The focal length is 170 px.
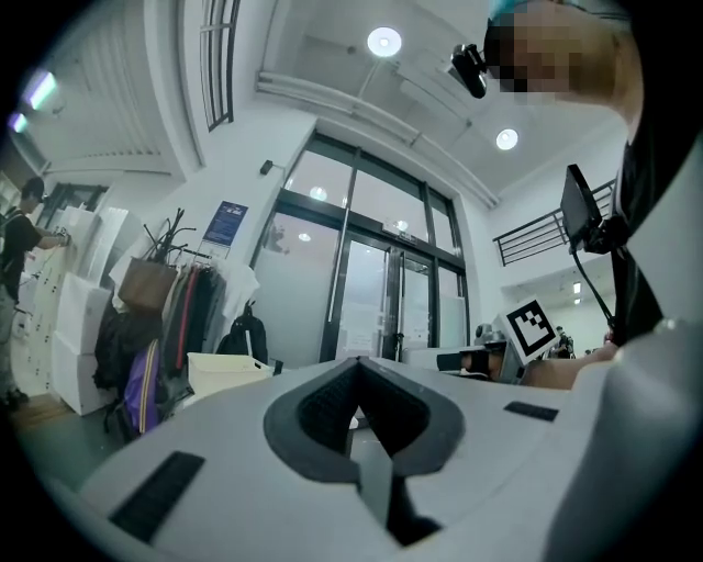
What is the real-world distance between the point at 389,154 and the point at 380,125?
0.60 meters

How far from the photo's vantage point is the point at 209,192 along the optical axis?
4.173 feet

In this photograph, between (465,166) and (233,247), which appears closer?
(233,247)

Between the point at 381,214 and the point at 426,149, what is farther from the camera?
the point at 426,149

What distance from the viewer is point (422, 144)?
9.002 ft

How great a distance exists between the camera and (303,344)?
1.65 metres

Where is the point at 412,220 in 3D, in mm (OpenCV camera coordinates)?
(1053, -1060, 2840)

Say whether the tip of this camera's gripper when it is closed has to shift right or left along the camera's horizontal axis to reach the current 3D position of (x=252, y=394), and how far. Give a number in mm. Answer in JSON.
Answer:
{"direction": "left", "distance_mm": 55}

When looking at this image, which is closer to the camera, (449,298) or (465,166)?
(449,298)

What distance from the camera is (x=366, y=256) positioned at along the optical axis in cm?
222.6

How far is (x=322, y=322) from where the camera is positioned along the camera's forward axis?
70.24 inches

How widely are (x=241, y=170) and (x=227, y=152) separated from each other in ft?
1.42

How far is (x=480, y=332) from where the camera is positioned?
0.664 ft

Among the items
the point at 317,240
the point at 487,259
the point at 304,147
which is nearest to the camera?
the point at 317,240

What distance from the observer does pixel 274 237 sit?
181.9 centimetres

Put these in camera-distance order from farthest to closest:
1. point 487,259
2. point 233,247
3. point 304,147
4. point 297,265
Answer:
point 487,259 → point 304,147 → point 297,265 → point 233,247

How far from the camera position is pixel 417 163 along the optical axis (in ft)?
9.70

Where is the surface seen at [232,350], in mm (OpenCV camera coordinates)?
(-756, 450, 843)

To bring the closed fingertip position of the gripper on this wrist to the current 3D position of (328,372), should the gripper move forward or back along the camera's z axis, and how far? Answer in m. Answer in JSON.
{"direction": "back", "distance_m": 0.026}

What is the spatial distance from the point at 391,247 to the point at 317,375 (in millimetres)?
2420

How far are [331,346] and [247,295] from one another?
1.00 meters

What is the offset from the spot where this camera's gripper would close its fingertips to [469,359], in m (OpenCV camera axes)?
(0.125, 0.041, 0.048)

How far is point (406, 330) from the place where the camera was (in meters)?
2.15

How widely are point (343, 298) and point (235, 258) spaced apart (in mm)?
1193

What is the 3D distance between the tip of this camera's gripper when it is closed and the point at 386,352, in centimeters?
207.2

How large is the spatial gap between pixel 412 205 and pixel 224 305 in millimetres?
3278

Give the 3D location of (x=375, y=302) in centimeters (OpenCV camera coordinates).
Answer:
(26.3, 31.1, 209.8)
